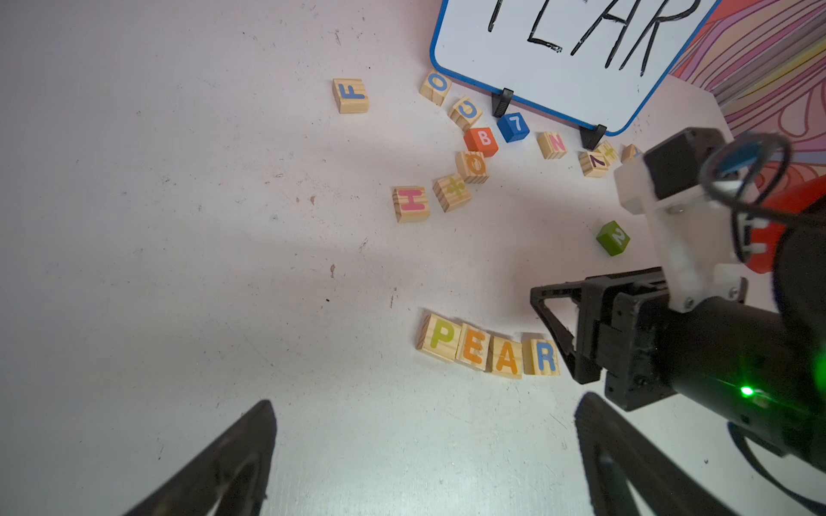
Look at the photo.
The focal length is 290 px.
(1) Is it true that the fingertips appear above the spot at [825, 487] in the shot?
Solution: yes
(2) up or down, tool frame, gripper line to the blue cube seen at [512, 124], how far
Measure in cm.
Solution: up: 6.0
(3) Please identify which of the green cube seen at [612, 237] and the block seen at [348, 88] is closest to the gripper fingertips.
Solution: block
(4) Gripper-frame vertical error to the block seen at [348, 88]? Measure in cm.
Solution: up: 9.5
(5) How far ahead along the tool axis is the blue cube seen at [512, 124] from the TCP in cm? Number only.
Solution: 32.2
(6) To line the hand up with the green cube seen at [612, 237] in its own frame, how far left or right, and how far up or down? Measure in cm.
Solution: right: 24.1, down: 5.3
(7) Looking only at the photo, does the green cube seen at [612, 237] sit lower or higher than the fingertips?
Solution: higher
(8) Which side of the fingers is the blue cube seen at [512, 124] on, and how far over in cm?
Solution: right: 12.2
